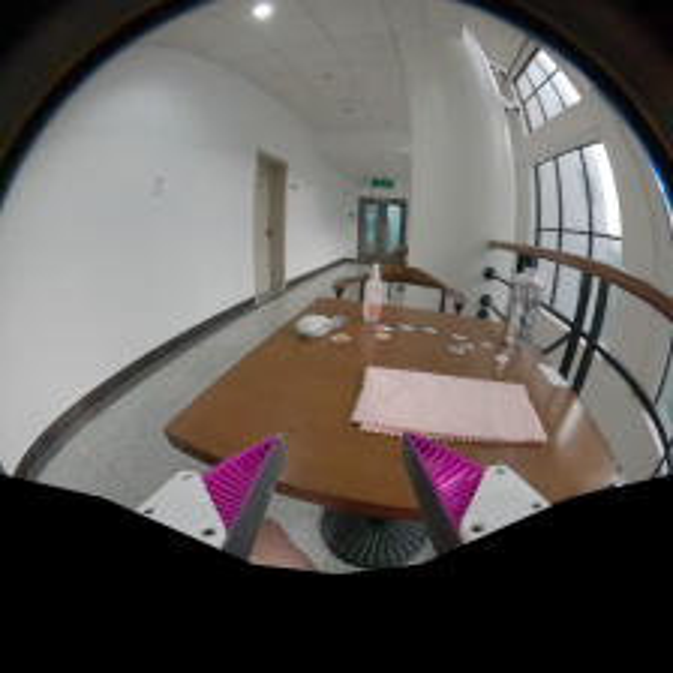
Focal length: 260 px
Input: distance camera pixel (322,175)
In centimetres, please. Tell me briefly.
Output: The z-distance from the camera to pixel (322,175) is 491.9 centimetres.
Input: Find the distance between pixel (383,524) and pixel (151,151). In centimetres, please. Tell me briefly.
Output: Pixel (151,151) lies at a distance from pixel (383,524) of about 272.3 centimetres.
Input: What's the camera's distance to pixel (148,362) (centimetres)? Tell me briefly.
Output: The camera is separated from pixel (148,362) by 170.3 centimetres.
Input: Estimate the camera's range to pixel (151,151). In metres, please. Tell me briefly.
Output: The camera is separated from pixel (151,151) by 1.231 metres.
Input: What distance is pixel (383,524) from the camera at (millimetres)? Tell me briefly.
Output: The range from the camera to pixel (383,524) is 745 millimetres.
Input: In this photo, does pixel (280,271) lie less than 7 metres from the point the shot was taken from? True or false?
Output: true
